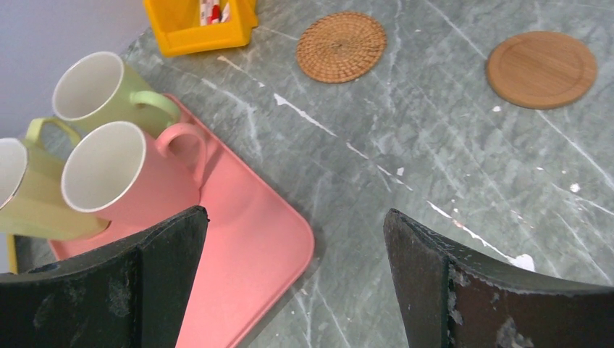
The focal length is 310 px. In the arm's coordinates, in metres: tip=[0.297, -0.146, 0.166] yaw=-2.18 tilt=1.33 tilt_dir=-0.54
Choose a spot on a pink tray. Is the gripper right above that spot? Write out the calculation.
Pink tray: at (246, 254)
Spot straight below the gripper: (341, 264)
Offset right in the picture ≈ -0.093 m
Offset up in the picture ≈ 0.012 m
Picture right, in the arm's axes = (cos(yaw), sin(yaw)) = (cos(-2.18), sin(-2.18)) = (-0.572, -0.820)
Picture up, in the arm's axes = (-sin(yaw), cos(yaw)) = (0.820, -0.572)
Move = offset right * picture right + offset up * picture up = -0.093 * (-0.572, -0.820) + 0.012 * (0.820, -0.572) = (0.063, 0.069) m
New position = tip + move = (0.297, -0.146) + (0.063, 0.069) = (0.360, -0.077) m
Distance to move = sqrt(0.063^2 + 0.069^2) = 0.093 m
Lined up (within 0.02 m)? 0.093 >= 0.02, so no
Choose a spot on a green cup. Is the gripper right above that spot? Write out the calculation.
Green cup: at (101, 90)
Spot straight below the gripper: (341, 264)
Offset right in the picture ≈ -0.243 m
Offset up in the picture ≈ 0.175 m
Picture right, in the arm's axes = (cos(yaw), sin(yaw)) = (cos(-2.18), sin(-2.18)) = (-0.572, -0.820)
Picture up, in the arm's axes = (-sin(yaw), cos(yaw)) = (0.820, -0.572)
Move = offset right * picture right + offset up * picture up = -0.243 * (-0.572, -0.820) + 0.175 * (0.820, -0.572) = (0.282, 0.099) m
New position = tip + move = (0.297, -0.146) + (0.282, 0.099) = (0.579, -0.047) m
Distance to move = sqrt(0.282^2 + 0.099^2) = 0.299 m
Lined up (within 0.02 m)? 0.299 >= 0.02, so no
